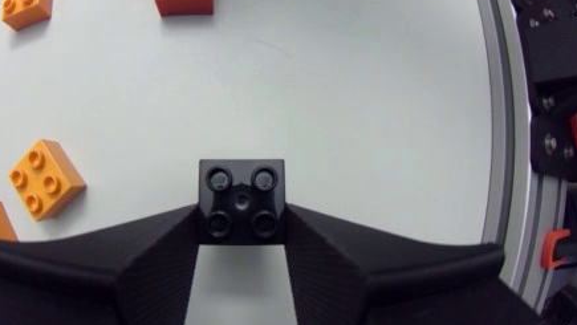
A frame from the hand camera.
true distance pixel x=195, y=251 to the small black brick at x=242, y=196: 2.7 cm
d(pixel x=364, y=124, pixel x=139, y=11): 14.6 cm
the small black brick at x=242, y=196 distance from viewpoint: 11.3 cm
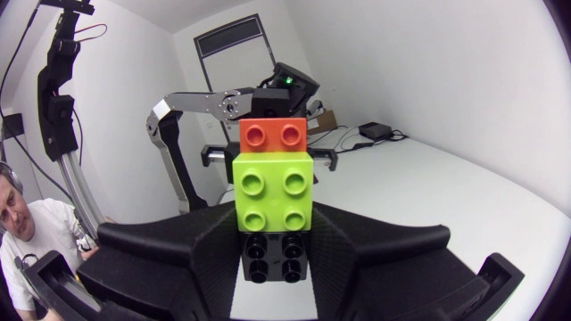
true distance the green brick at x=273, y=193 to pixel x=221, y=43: 304.0 cm
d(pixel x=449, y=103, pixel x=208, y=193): 248.5 cm
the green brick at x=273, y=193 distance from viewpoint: 8.6 cm
